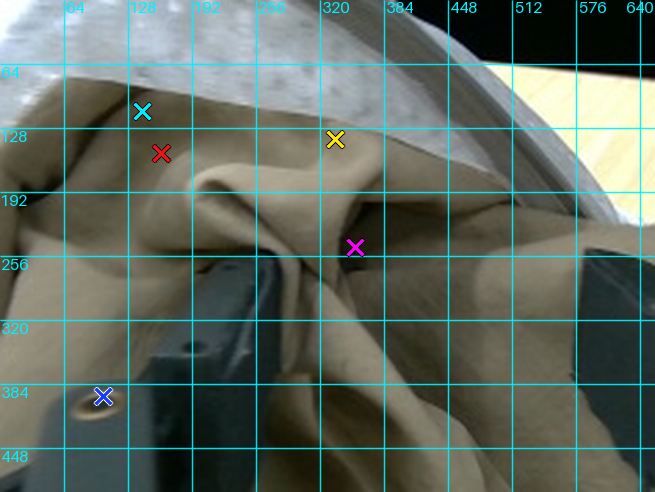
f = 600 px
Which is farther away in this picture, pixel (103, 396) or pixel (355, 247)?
Pixel (355, 247).

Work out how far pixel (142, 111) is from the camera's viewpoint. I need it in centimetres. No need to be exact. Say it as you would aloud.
Ten centimetres.

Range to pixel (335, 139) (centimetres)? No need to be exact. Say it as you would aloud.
Nine centimetres.

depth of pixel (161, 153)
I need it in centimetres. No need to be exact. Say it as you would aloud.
Ten centimetres.

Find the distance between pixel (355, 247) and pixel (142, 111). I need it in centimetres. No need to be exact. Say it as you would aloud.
Four centimetres.

